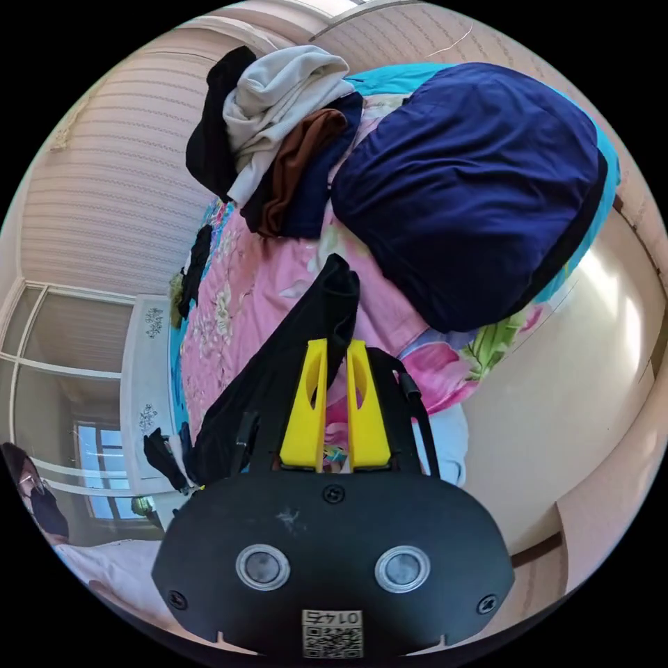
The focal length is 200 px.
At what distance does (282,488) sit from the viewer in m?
0.044

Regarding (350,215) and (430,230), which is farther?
(350,215)

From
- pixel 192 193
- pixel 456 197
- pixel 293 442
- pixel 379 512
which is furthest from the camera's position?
pixel 192 193

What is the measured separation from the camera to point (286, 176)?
22.8 centimetres

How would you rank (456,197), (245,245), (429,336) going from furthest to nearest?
(245,245) → (429,336) → (456,197)

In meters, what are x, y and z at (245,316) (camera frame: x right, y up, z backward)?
(-0.199, 0.054, -0.404)

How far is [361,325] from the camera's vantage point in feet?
0.757

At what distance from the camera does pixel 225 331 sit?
0.522 m

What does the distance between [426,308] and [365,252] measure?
10.5 cm

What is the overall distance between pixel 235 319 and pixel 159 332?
1755 mm

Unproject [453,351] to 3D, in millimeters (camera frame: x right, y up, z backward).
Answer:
(128, -11, -190)

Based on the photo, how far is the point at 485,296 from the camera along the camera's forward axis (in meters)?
0.128

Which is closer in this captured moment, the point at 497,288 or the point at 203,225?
the point at 497,288

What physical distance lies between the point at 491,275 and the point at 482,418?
679 mm

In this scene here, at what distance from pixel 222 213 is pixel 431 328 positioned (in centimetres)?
117.9

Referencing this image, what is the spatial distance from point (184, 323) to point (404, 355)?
143.2cm

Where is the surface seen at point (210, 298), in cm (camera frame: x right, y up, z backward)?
(-48.6, 16.2, -65.8)

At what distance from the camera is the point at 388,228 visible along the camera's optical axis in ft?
0.580

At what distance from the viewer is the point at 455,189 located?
4.58 inches

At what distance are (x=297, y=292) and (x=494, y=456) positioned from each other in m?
0.825

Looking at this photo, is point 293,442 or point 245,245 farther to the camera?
point 245,245

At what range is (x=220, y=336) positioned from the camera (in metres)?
0.545

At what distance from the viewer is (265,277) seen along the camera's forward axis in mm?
364
